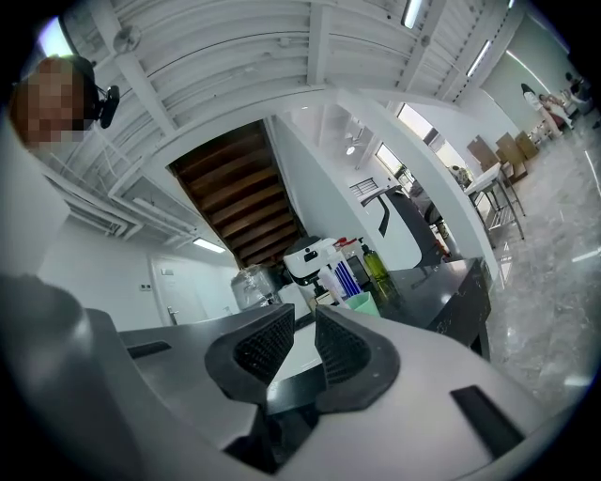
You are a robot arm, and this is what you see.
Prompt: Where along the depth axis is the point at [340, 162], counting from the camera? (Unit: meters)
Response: 7.391 meters.

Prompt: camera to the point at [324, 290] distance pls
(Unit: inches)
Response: 22.6 inches.

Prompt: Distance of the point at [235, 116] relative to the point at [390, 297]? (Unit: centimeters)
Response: 185.5 centimeters.

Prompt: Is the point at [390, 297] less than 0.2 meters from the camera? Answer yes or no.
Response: No.

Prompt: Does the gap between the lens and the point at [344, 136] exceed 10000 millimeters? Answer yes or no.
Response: No.

